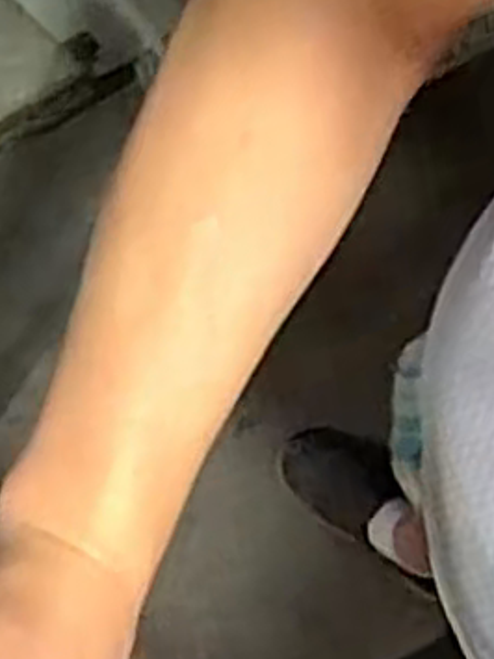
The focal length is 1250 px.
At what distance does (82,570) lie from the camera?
42.9cm

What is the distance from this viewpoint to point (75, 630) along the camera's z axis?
1.360ft

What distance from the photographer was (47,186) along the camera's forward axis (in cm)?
174.9

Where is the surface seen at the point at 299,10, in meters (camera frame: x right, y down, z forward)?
(0.017, -0.103, 0.403)

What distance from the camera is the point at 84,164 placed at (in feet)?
5.829

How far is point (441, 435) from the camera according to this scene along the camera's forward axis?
20.78 inches

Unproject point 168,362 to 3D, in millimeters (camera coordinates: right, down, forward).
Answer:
(-29, 12, 449)

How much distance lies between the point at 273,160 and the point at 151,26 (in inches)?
24.10

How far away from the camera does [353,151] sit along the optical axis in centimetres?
44.0

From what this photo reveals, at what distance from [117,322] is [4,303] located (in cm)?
137.6

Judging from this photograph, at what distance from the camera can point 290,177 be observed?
0.439m

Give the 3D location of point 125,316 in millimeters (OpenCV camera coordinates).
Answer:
(-44, -5, 444)

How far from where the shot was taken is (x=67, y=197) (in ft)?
5.901

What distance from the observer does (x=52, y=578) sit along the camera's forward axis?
42.3 cm

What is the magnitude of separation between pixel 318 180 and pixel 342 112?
0.027m
